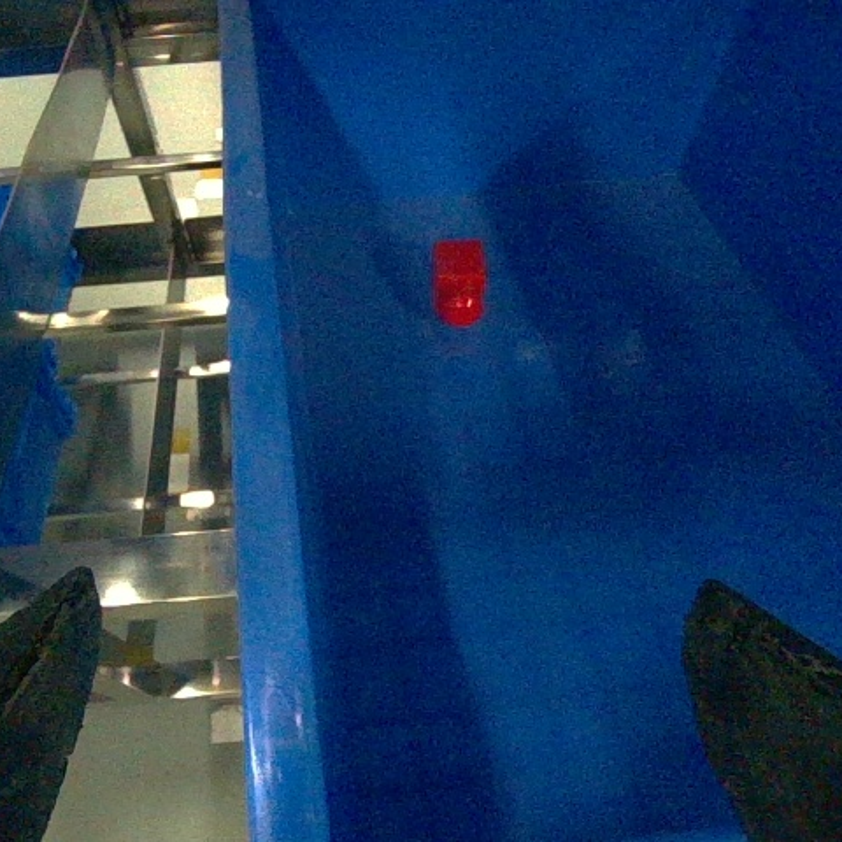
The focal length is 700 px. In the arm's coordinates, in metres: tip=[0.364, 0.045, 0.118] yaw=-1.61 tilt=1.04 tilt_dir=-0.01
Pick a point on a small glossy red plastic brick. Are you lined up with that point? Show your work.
Small glossy red plastic brick: pixel (458, 258)
Spot straight below the gripper: (371, 751)
Gap right in the picture ≈ 0.060 m
Gap up in the picture ≈ 0.299 m
Picture right, in the arm's axes = (cos(yaw), sin(yaw)) = (cos(-1.61), sin(-1.61)) = (-0.039, -0.999)
Picture up, in the arm's axes = (-sin(yaw), cos(yaw)) = (0.999, -0.039)
Move = gap right × picture right + gap up × picture up = 0.060 × (-0.039, -0.999) + 0.299 × (0.999, -0.039) = (0.296, -0.072) m
Goal = tip + move = (0.364, 0.045) + (0.296, -0.072) = (0.660, -0.027) m
Length of the move = √(0.296² + (-0.072)²) = 0.305 m
Lined up (within 0.02 m)? 0.305 ≥ 0.02, so no
